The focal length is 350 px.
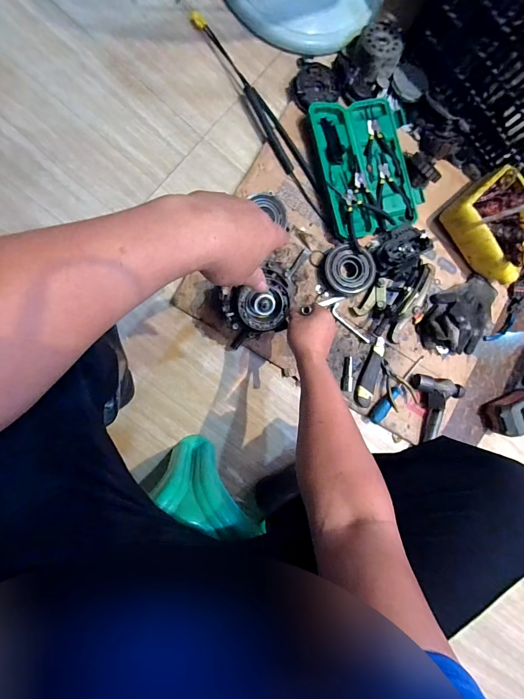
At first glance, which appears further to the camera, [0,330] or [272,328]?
[272,328]

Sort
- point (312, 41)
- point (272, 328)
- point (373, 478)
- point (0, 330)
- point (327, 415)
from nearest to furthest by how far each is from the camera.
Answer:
1. point (0, 330)
2. point (373, 478)
3. point (327, 415)
4. point (272, 328)
5. point (312, 41)

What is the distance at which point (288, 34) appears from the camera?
2.538ft

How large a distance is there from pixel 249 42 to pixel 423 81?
1.368 feet

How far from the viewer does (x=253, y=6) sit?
0.751 meters

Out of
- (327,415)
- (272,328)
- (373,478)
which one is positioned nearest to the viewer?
(373,478)

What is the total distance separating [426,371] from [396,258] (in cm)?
28.7

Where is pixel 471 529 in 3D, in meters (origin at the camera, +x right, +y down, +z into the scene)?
(0.239, 0.206, 0.394)

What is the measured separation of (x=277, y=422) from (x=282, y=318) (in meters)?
0.279

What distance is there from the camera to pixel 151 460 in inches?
28.07

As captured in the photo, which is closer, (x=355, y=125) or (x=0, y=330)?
(x=0, y=330)

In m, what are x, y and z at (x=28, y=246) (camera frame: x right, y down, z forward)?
(-0.128, -0.057, 0.190)

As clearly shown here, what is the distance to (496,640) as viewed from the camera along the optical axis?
35.65 inches

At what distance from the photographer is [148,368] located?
2.358 feet

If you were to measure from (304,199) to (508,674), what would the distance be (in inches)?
52.11

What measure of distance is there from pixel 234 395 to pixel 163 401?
0.149m

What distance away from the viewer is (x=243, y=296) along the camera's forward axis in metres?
0.566

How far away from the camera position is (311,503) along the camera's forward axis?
0.397 meters

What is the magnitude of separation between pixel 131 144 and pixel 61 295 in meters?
0.687

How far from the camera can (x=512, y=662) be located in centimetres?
92.3

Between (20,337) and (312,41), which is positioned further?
(312,41)

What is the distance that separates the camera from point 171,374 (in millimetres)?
727

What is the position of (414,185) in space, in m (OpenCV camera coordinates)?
(0.354, -0.380, 0.805)
